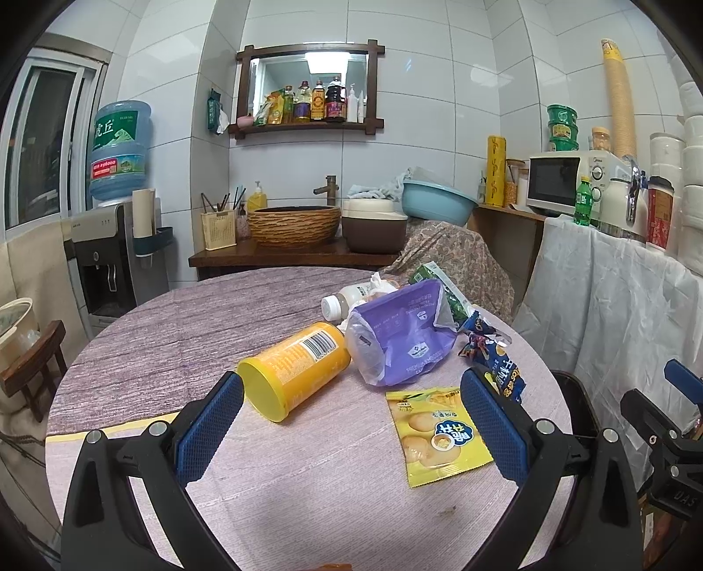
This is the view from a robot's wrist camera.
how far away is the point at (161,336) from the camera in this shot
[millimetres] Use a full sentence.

The distance between the lens and the point at (161,336) is 365 millimetres.

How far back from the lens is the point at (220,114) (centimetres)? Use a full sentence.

The distance from the camera to the point at (220,114) is 87.3 centimetres.

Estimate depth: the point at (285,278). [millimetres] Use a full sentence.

In camera coordinates, the point at (285,278) has a depth of 643 millimetres.

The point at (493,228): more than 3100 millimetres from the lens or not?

no

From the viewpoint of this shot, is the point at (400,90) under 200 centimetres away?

yes

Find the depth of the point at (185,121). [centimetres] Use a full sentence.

Measured from the camera, the point at (185,121) is 74.0 centimetres away.

